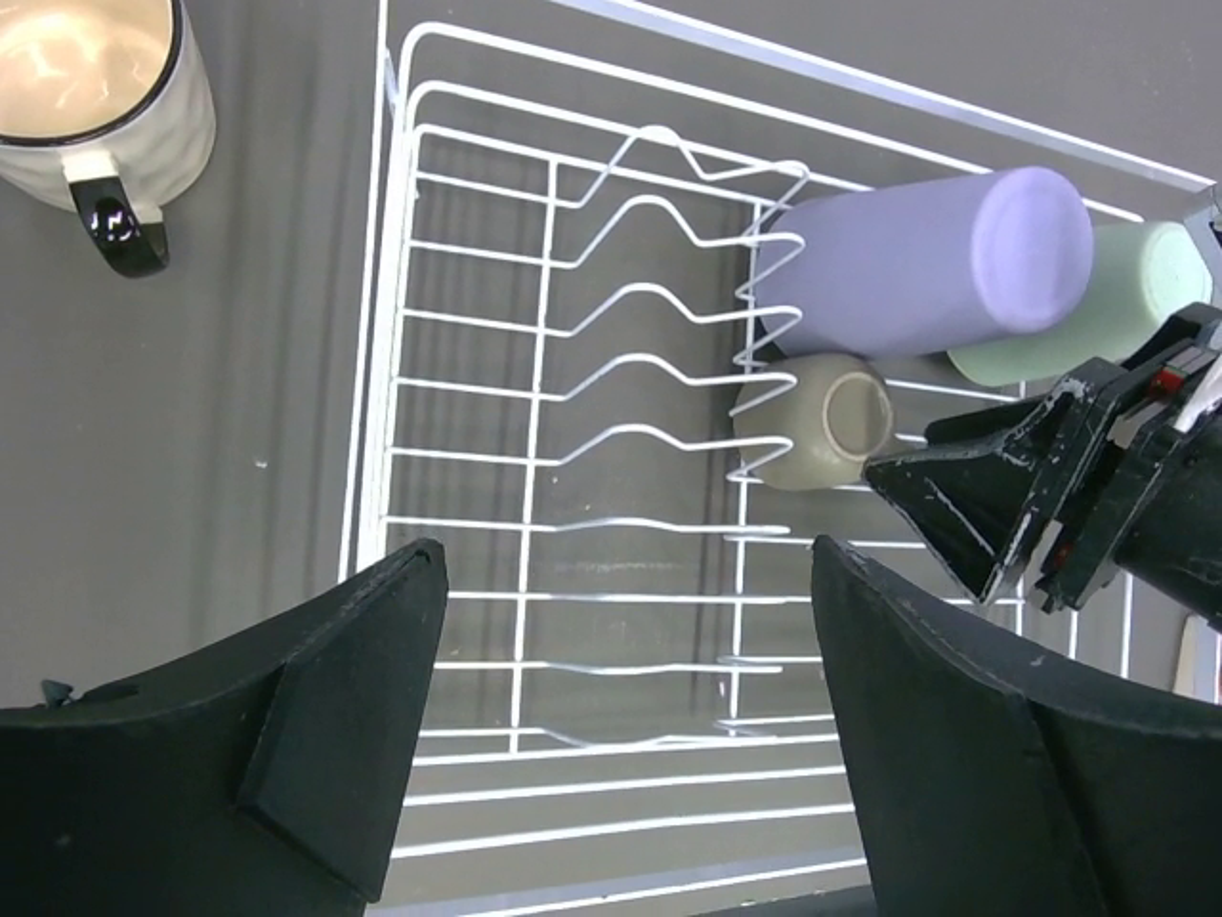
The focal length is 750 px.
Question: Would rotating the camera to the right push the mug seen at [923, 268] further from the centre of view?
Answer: no

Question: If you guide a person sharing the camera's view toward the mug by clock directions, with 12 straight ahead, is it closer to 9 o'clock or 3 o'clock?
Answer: 3 o'clock

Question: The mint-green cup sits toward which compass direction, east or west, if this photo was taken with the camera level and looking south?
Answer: west

